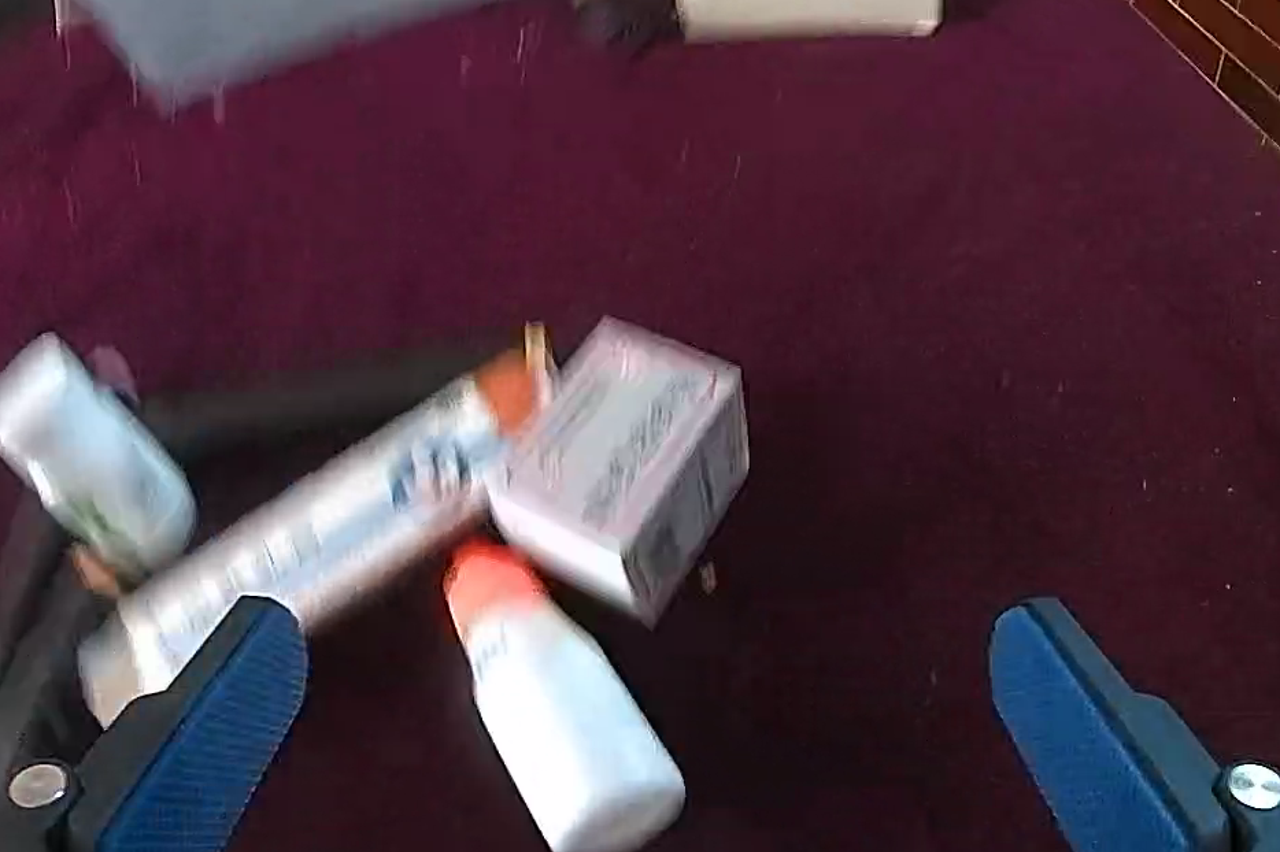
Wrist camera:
Prompt: Can the hand, opened 0.7in, get around the small box seen at (620, 482)? (yes/no)
Response: No.

Prompt: What's the camera's distance to the small box seen at (620, 482)? [inches] Roughly is fine. Digits only.
Response: 6

